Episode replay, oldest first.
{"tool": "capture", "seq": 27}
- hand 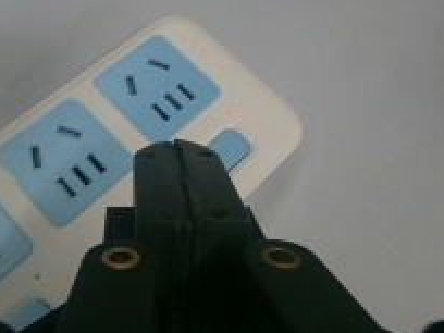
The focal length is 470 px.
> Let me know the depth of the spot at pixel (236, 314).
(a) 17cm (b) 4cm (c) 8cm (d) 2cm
c
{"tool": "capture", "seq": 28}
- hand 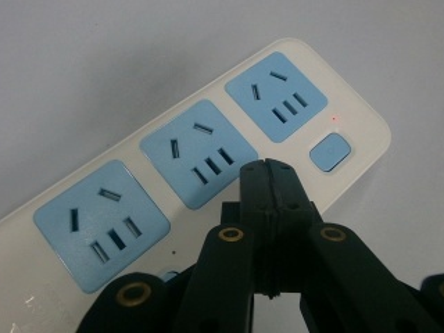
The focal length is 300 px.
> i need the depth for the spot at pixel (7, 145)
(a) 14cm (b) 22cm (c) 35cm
a
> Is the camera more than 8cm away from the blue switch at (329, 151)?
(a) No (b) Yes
b
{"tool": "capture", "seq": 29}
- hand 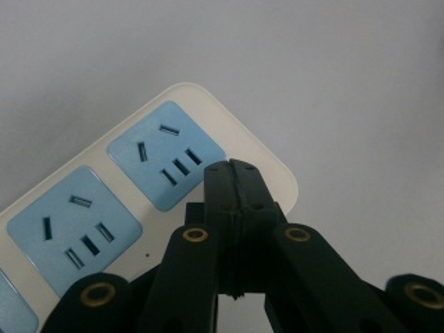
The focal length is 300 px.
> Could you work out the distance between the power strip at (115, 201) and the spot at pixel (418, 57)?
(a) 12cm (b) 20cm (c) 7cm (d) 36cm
b
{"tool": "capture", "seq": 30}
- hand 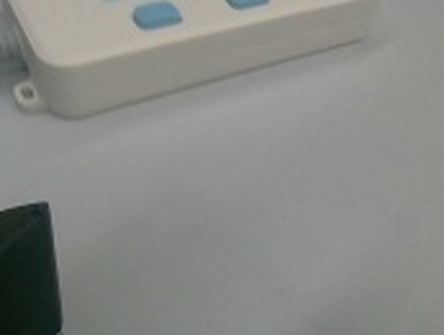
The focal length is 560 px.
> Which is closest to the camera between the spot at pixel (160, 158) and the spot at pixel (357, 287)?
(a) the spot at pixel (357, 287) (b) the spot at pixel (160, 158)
a
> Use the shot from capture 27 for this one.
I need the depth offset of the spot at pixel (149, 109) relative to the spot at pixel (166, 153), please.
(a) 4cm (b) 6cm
b
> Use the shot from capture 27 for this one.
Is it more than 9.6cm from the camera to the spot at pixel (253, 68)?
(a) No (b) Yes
b
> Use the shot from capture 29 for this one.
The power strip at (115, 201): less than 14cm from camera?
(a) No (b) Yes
b
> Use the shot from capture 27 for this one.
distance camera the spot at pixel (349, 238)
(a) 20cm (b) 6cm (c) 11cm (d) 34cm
a
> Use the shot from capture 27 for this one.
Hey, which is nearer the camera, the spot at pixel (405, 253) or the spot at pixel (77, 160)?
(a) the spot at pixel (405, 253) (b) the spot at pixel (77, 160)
b
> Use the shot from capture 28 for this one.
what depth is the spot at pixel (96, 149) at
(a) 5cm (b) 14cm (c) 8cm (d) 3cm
b
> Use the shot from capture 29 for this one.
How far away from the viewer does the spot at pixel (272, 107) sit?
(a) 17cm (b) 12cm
a
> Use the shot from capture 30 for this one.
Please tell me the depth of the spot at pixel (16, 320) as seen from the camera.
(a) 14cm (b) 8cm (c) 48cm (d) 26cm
b
